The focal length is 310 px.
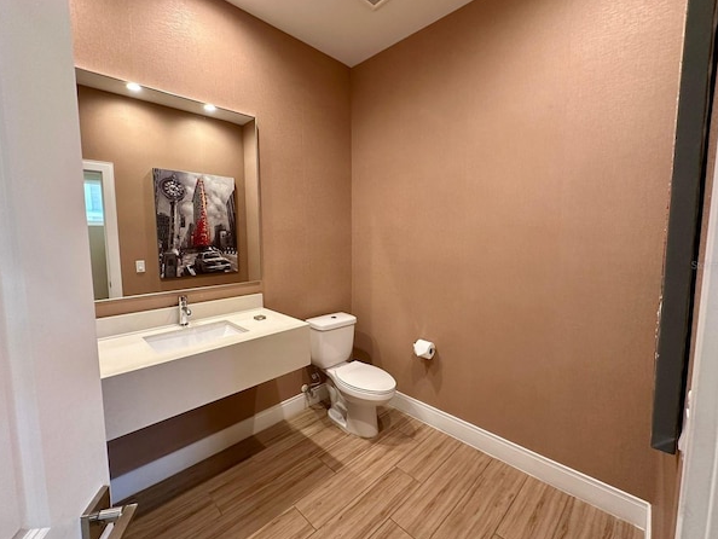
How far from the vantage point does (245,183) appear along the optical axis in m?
1.97

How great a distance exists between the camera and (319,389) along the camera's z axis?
97.6 inches

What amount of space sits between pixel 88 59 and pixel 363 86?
173 cm

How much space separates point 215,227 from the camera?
1.89m

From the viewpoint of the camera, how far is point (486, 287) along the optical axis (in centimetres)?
191

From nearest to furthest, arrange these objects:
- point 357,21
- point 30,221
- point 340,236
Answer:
point 30,221 < point 357,21 < point 340,236

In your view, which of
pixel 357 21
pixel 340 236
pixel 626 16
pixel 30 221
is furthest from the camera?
pixel 340 236

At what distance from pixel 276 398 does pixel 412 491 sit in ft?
3.48

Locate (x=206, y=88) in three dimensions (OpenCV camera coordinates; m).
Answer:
(-0.90, -1.06, 1.77)

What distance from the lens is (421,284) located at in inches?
87.5

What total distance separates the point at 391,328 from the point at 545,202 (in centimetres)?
134

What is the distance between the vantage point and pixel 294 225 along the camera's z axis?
2.22 metres

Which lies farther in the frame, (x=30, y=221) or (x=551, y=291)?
(x=551, y=291)

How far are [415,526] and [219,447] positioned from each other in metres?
1.23

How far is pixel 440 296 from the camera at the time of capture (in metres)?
2.13

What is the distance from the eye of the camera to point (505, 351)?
1.86m

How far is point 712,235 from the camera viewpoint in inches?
14.8

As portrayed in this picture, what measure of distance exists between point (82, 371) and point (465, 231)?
1.89 m

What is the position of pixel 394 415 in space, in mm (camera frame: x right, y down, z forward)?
(266, 1107, 2383)

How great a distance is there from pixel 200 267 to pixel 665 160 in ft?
7.76

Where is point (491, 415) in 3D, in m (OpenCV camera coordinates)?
(0.82, 0.90, 1.96)

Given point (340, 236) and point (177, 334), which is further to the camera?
point (340, 236)

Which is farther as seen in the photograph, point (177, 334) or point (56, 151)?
point (177, 334)
